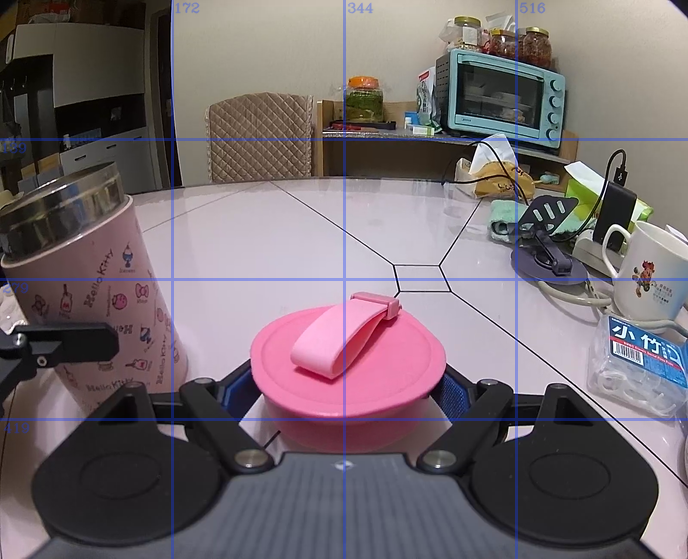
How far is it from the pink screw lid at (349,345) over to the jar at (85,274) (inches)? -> 4.5
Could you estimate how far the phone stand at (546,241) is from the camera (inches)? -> 10.9
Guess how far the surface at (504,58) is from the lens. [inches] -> 28.7
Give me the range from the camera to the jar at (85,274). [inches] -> 4.0
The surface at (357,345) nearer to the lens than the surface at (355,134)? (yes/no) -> yes
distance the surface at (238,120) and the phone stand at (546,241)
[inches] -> 44.9
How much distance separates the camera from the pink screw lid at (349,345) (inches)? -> 4.9
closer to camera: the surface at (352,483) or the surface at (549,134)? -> surface at (352,483)
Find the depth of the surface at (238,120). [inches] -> 40.9
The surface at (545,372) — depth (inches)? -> 6.8
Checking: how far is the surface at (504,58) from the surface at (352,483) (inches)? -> 45.4
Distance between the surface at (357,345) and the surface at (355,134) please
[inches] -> 34.3
